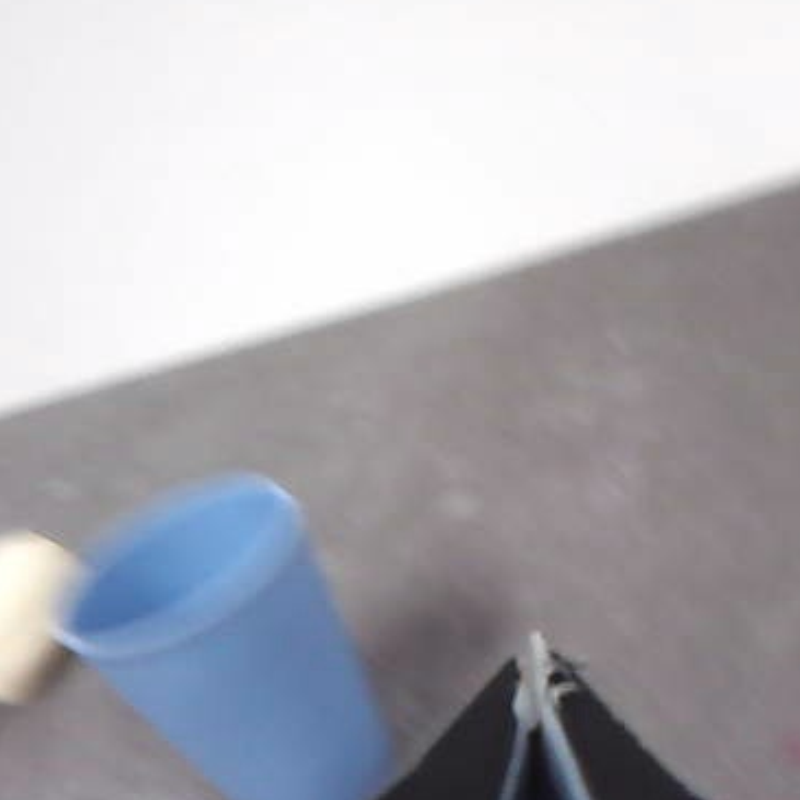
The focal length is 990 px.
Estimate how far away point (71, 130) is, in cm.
74.6
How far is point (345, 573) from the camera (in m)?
0.485
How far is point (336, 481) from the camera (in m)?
0.571
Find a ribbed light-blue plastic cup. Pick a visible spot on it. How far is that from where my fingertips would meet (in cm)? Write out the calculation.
Where the fingertips would meet: pixel (535, 683), depth ~ 13.4 cm
Ribbed light-blue plastic cup: pixel (200, 610), depth ~ 29.0 cm
Forward = object depth - fingertip depth = 29.0 - 13.4 = 15.6 cm
Right of the fingertips ~ -9.8 cm
Down from the fingertips ~ 0.9 cm
Total distance = sqrt(forward**2 + right**2 + down**2) = sqrt(15.6**2 + (-9.8)**2 + 0.9**2) = 18.4 cm
